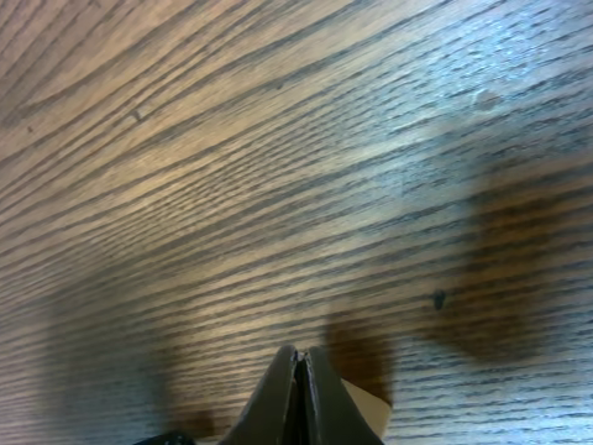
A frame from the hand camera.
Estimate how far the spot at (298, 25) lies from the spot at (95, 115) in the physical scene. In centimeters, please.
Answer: 8.3
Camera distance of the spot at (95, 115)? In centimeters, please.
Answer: 14.3
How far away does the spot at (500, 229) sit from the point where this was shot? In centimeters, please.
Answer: 9.3
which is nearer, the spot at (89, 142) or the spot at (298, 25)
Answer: spot at (298, 25)
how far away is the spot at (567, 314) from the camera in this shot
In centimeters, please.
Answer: 9.0
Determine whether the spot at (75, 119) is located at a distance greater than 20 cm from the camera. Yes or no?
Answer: no
